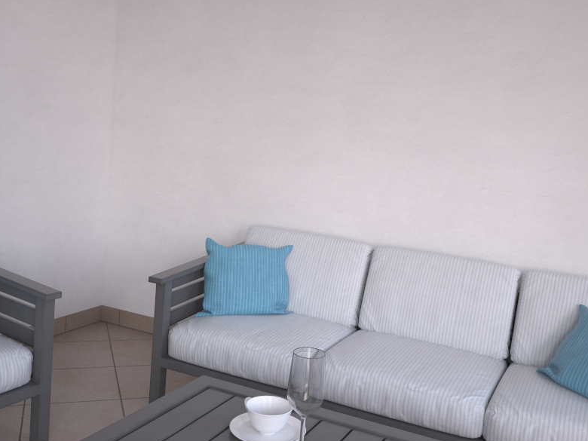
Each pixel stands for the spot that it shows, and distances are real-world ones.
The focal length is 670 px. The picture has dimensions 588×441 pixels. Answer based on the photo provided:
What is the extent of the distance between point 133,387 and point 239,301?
0.68m

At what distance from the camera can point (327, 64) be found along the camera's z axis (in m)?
3.31

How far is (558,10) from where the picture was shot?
2.82 m

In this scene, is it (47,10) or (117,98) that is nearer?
(47,10)

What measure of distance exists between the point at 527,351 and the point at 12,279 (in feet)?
6.71

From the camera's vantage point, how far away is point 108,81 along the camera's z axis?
12.7ft

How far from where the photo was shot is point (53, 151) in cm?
358

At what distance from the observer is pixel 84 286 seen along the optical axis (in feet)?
12.9

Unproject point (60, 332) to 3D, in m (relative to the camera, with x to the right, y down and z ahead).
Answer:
(-1.32, 0.63, 3.83)

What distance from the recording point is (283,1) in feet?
11.1

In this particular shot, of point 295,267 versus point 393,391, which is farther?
point 295,267

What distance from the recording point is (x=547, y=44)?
9.35 feet

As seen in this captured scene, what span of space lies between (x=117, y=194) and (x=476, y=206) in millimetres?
2095

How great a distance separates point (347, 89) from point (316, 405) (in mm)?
2020

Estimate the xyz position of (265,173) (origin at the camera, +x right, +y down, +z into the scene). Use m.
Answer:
(-0.15, -0.25, 3.52)

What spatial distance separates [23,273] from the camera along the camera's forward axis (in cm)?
352

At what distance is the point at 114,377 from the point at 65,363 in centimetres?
30

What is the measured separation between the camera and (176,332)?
113 inches

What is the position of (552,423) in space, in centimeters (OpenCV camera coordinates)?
(86, 67, 222)

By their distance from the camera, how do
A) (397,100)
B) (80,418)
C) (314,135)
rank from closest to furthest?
(80,418) < (397,100) < (314,135)

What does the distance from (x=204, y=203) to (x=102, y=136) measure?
76 centimetres

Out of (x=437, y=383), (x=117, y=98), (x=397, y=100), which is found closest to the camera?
(x=437, y=383)
